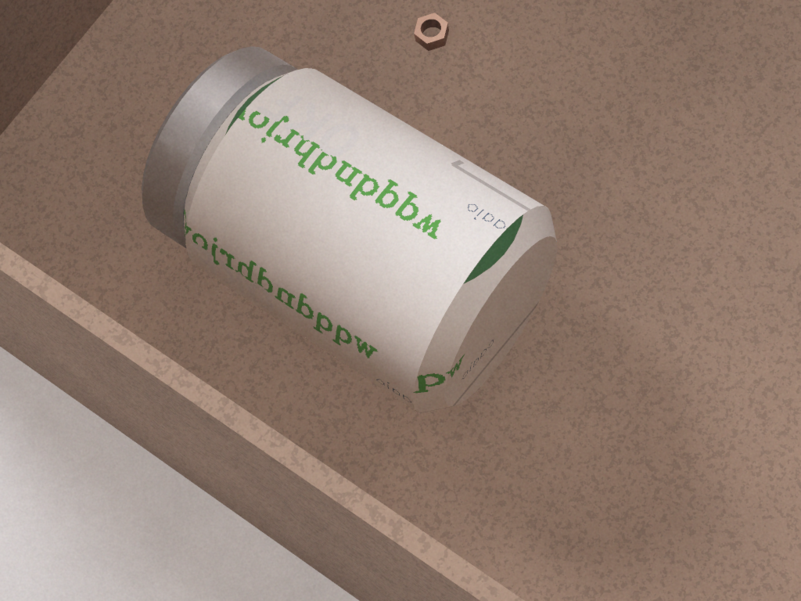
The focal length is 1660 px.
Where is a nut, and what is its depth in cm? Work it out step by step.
Location: (429, 23)
Endpoints: (414, 37), (448, 26)
Size in the image = sqrt((448 - 414)^2 + (37 - 26)^2) = 36 px
Physical size: about 1.1 cm
Distance = focal length * physical size / size in the image = 1660 * 1.1 / 36 = 50.7 cm
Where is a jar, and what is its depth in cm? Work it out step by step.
Location: (349, 226)
Endpoints: (172, 108), (519, 333)
Size in the image = sqrt((519 - 172)^2 + (333 - 108)^2) = 414 px
Physical size: about 11.5 cm
Distance = focal length * physical size / size in the image = 1660 * 11.5 / 414 = 46.1 cm
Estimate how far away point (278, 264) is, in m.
0.442
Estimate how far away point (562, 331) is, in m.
0.483
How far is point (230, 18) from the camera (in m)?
0.533
